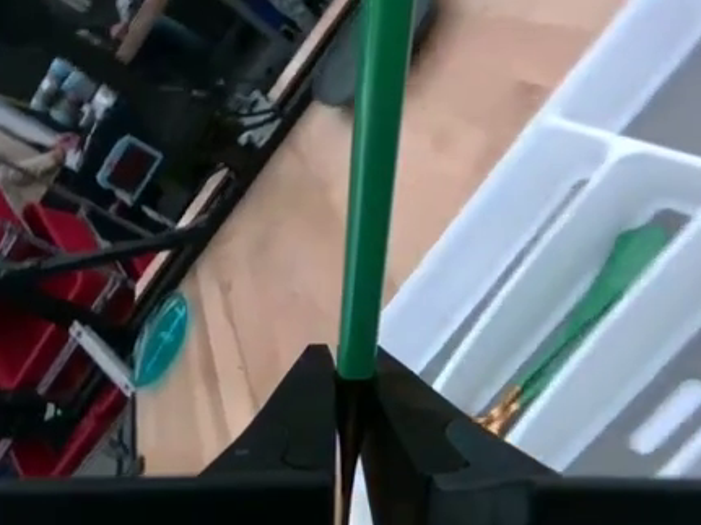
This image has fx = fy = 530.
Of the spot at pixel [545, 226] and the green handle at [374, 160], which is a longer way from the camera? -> spot at pixel [545, 226]
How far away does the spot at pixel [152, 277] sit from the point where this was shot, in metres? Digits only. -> 0.892
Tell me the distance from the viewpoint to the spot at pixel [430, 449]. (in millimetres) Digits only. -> 66
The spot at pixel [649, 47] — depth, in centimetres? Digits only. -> 33.7
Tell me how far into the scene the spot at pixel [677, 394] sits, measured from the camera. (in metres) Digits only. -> 0.258
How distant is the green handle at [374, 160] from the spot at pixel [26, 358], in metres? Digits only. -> 2.101
